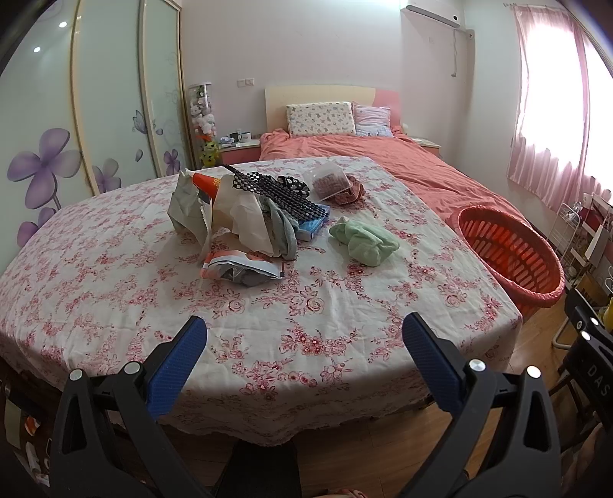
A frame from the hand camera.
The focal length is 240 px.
What's the range from the camera to the crumpled pink-and-silver foil snack wrapper @ x=244, y=268?
(a) 75 mm (b) 133 mm (c) 235 mm
(c)
What's the range from the camera to the spot at pixel x=135, y=271?
(a) 140 mm (b) 261 mm (c) 904 mm (d) 486 mm
(b)
What's the range from the camera to the spot at pixel x=477, y=104?
(a) 1978 mm (b) 3651 mm
(a)
What's the range from the camera to the spot at pixel x=350, y=144?
(a) 1866 mm (b) 3049 mm (c) 4983 mm
(a)
What's the range from the camera to the spot at pixel x=367, y=377?
(a) 163 mm (b) 334 mm
(a)
What's the range from the camera to the spot at pixel x=435, y=170?
(a) 1400 mm (b) 1964 mm
(a)
Which lies at a shorter distance from the camera: the spot at pixel x=254, y=362 or the spot at pixel x=368, y=166?
(a) the spot at pixel x=368, y=166 (b) the spot at pixel x=254, y=362
(b)
If you measured straight from the crumpled pink-and-silver foil snack wrapper @ x=244, y=268 to the spot at pixel x=367, y=377 with a ruler, what would you get?
(a) 156 mm (b) 111 mm
(a)
